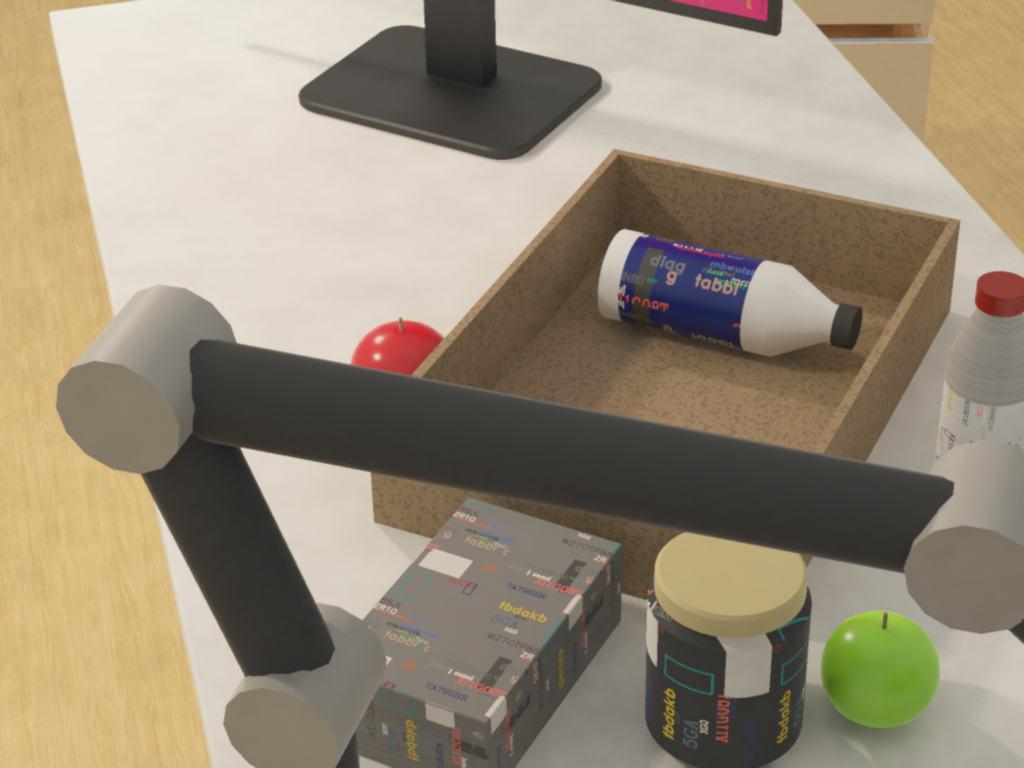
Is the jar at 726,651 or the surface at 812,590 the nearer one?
the jar at 726,651
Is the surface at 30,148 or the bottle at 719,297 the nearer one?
the bottle at 719,297
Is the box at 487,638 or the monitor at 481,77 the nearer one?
the box
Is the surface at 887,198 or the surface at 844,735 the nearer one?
the surface at 844,735
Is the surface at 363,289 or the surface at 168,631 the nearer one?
the surface at 363,289
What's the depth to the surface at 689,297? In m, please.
1.46 m
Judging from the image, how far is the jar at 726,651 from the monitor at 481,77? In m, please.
0.82 m
